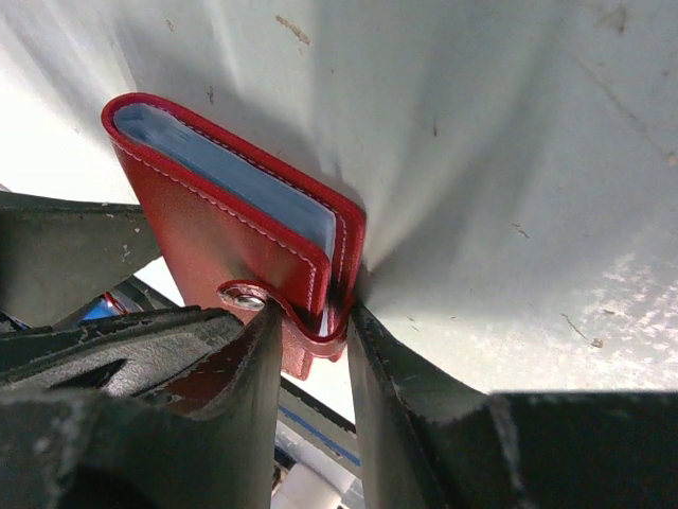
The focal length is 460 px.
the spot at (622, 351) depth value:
0.090 m
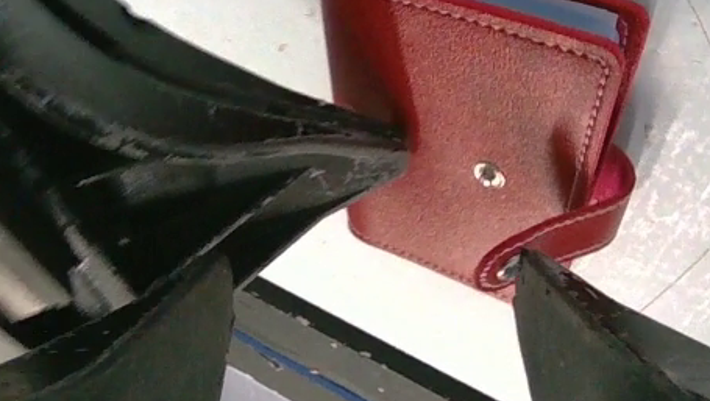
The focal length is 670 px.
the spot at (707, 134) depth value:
0.154 m
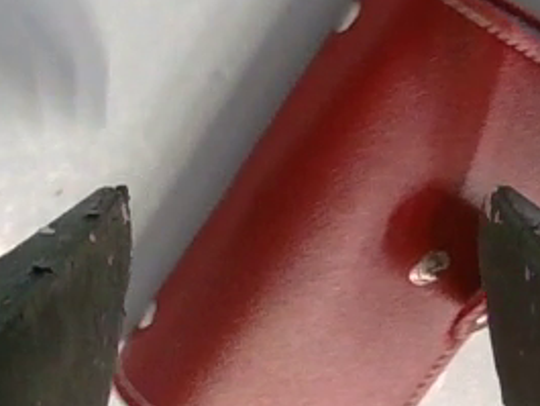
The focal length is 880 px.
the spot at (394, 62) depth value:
0.155 m
